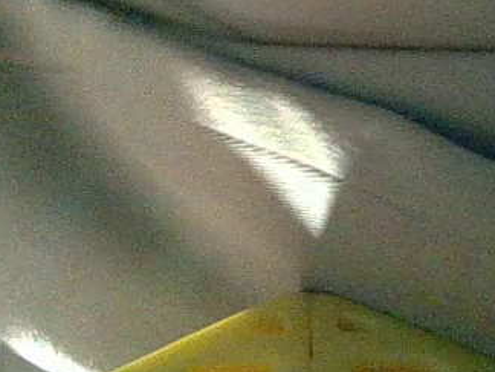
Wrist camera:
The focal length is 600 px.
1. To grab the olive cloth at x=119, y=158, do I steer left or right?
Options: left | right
left
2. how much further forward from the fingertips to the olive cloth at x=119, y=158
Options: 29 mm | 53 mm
29 mm
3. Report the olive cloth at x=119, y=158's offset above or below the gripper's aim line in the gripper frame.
12 mm up
